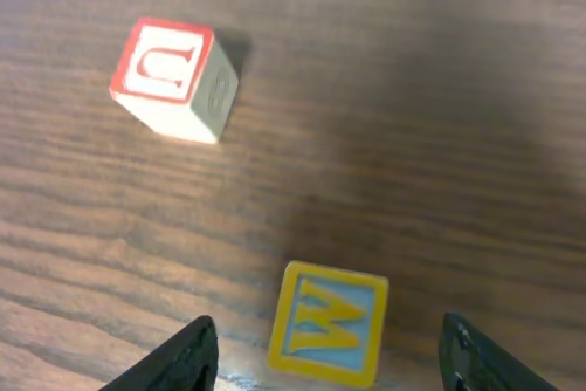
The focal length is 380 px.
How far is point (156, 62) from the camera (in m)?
0.126
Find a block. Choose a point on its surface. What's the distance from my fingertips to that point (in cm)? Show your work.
Where the fingertips would meet: at (320, 348), depth: about 9.5 cm
Block: at (326, 337), depth: about 10.3 cm
Forward = object depth - fingertip depth = 10.3 - 9.5 = 0.8 cm
Right of the fingertips: about 0.2 cm
Down from the fingertips: about 0.0 cm
Straight-line distance = sqrt(forward^2 + right^2 + down^2) = sqrt(0.8^2 + 0.2^2 + 0.0^2) = 0.8 cm
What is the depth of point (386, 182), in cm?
14.3
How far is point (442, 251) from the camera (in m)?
0.136
